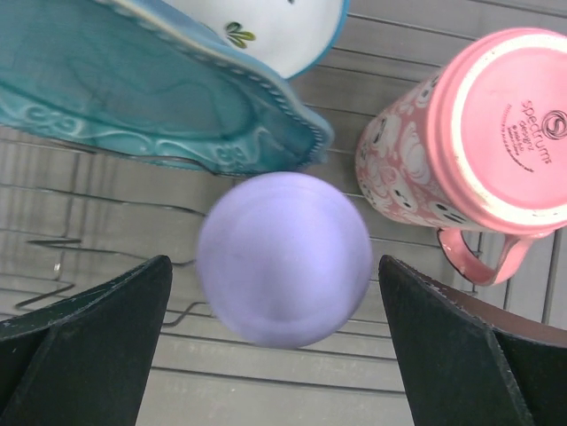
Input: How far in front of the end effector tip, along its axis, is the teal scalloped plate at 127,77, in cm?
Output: about 5 cm
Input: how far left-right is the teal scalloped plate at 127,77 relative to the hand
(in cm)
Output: left: 6 cm
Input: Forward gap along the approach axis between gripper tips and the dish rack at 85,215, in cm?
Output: about 9 cm
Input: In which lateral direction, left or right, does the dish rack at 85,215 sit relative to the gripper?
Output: left
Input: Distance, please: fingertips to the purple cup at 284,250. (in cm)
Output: about 3 cm
